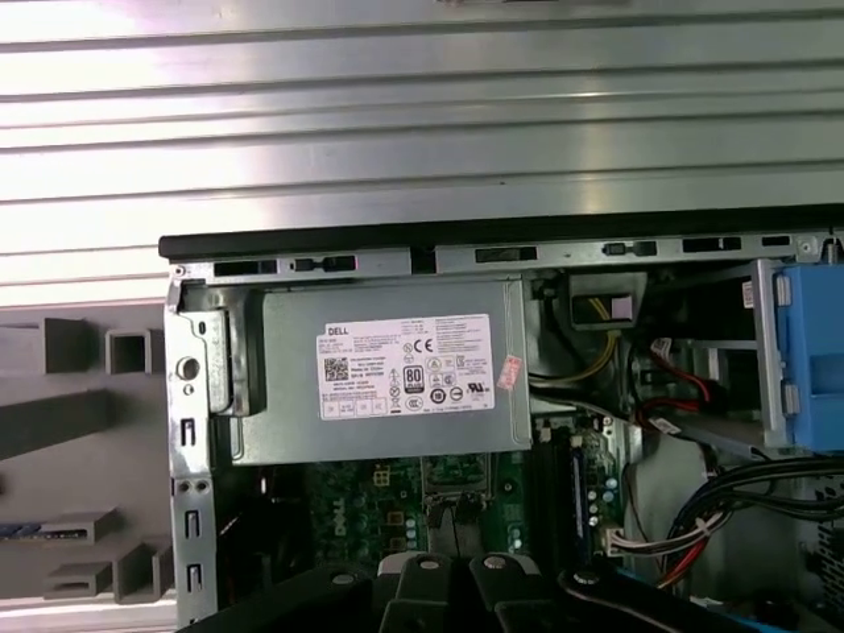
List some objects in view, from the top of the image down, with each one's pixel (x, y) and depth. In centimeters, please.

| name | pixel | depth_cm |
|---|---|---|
| blue plastic drive caddy | [810, 329] | 22.6 |
| black cable bundle | [720, 495] | 32.0 |
| green motherboard | [367, 512] | 37.0 |

